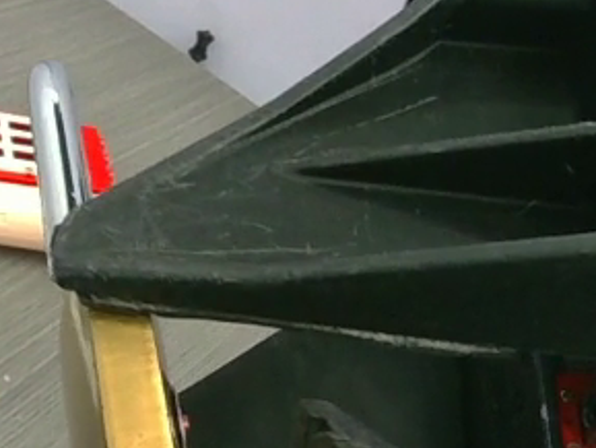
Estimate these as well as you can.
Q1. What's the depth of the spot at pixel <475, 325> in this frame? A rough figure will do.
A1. around 12 centimeters

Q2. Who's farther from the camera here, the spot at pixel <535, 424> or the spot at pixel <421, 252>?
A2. the spot at pixel <535, 424>

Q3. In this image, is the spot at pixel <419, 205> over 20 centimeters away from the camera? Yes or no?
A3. no

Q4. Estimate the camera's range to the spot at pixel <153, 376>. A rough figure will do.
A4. around 12 centimeters

